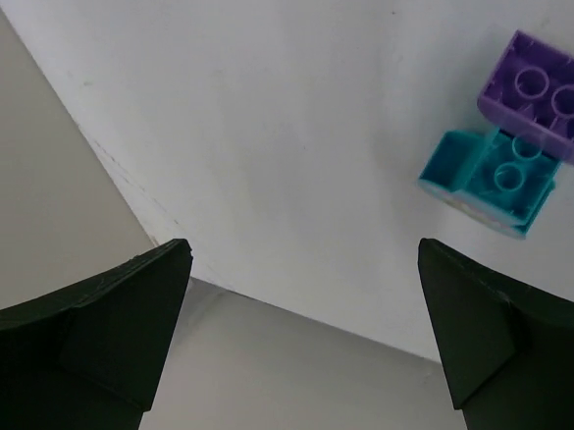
Using the usual image convention with the origin at the top-left corner, which has a smaller row index: the purple lego at (544,96) or the teal lego at (494,176)? The purple lego
Imagine arms parked at each side of the frame. Which arm, left or right, would need to stretch less to reach the purple lego at (544,96)? Right
